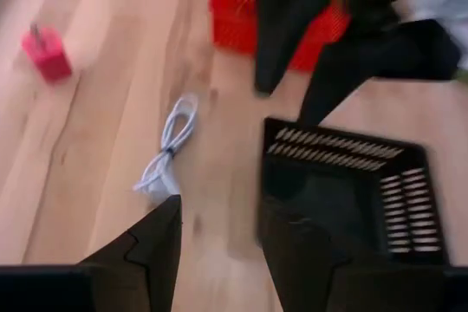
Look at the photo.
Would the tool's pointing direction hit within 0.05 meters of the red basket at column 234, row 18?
No.
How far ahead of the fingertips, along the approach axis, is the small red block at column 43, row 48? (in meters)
About 0.195 meters along the axis.
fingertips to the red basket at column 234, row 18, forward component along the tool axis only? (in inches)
Approx. 9.1 inches.
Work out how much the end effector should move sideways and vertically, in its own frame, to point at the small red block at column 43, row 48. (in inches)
Go 6.3 inches left and 2.5 inches up.
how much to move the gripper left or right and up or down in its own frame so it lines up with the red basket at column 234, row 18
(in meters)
Move the gripper 0.030 meters right and 0.094 meters up.
